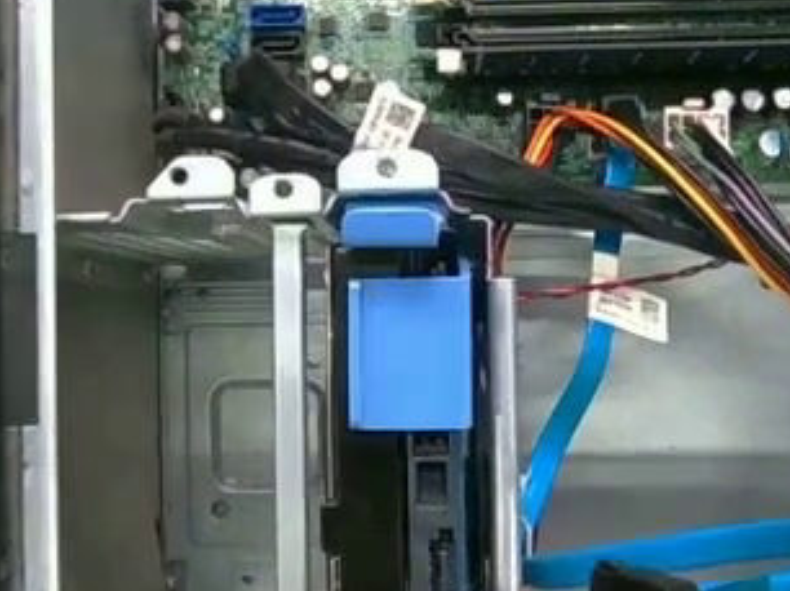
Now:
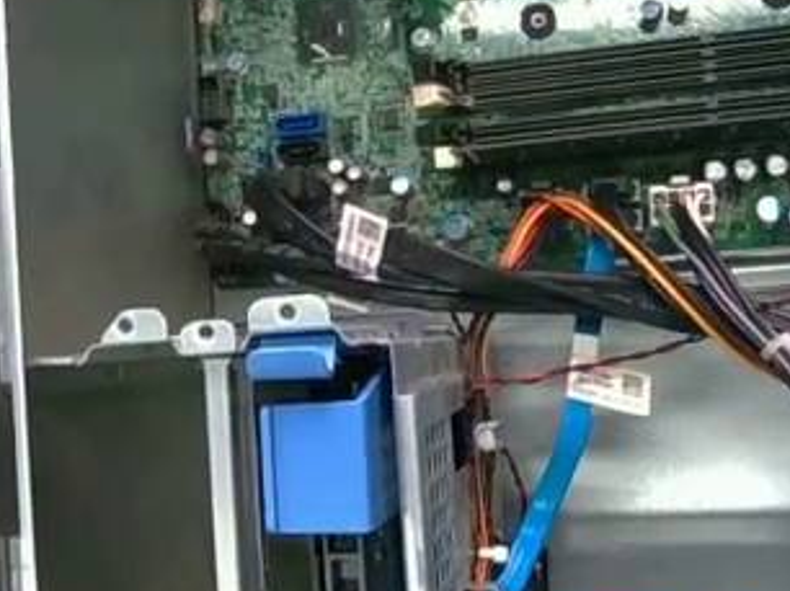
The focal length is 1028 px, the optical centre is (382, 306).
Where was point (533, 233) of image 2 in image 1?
[549, 145]
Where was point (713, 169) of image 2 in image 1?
[721, 97]
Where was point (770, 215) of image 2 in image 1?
[772, 150]
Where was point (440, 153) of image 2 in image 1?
[443, 55]
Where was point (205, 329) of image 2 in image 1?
[281, 184]
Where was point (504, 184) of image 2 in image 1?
[504, 97]
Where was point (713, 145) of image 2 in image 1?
[721, 74]
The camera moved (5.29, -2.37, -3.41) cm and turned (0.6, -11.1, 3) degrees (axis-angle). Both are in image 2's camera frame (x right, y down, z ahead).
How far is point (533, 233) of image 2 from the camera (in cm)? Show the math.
Same point in image 1: (549, 145)
Lens distortion: small
Without the rotation = (549, 145) rotated by (-0.6, 11.1, -3) degrees = (753, 134)
Disparity in x = 753 - 533 = 220 px
Pixels from centre = 753 - 382 = 371 px
Depth = (focal length * move right - pixels from centre * move ahead) / disparity = (1028 * 5.29 - 371 * (-3.41)) / 220 = (5438.12 - (-1265.11)) / 220 = 6703.23 / 220 = 30.5 cm
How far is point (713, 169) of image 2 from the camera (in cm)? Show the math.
Same point in image 1: (721, 97)
Lens distortion: small
Without the rotation = (721, 97) rotated by (-0.6, 11.1, -3) degrees = (946, 66)
Disparity in x = 946 - 713 = 233 px
Pixels from centre = 946 - 382 = 564 px
Depth = (focal length * move right - pixels from centre * move ahead) / disparity = (1028 * 5.29 - 564 * (-3.41)) / 233 = (5438.12 - (-1923.24)) / 233 = 7361.36 / 233 = 31.6 cm
